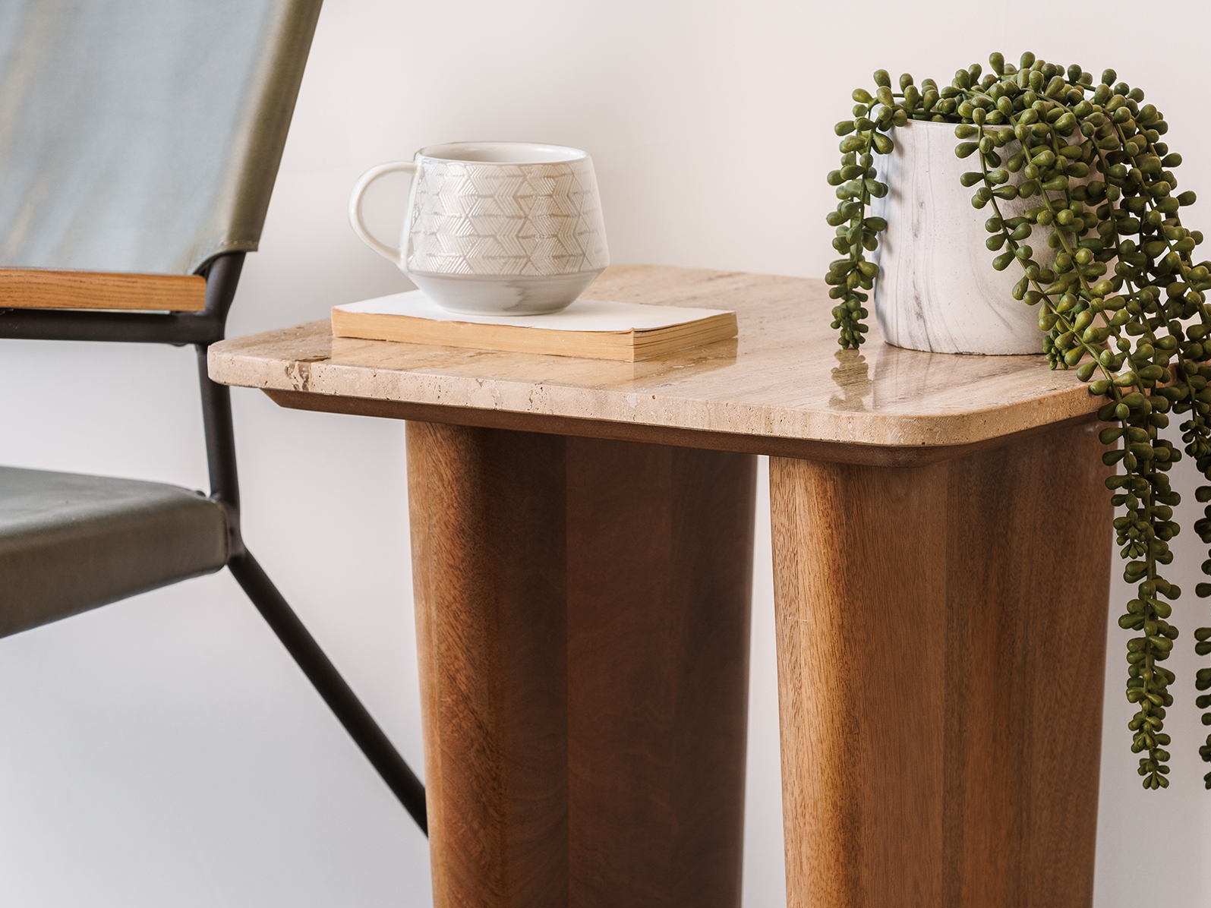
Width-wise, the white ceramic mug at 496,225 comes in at 0.3 ft.
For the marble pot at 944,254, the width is 0.4 ft.
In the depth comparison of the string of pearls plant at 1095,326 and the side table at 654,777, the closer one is the string of pearls plant.
